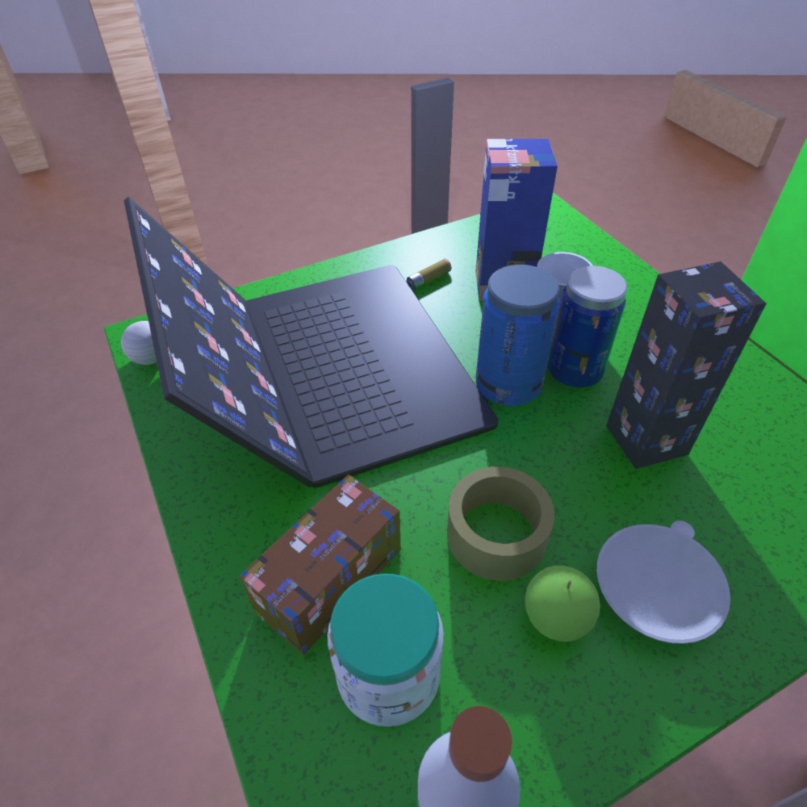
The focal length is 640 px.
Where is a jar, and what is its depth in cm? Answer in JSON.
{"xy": [587, 325], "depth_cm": 70.7}
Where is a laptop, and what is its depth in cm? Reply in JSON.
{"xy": [304, 364], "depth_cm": 80.0}
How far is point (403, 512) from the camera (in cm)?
66.7
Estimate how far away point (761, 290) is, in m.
1.881
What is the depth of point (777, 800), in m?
1.149
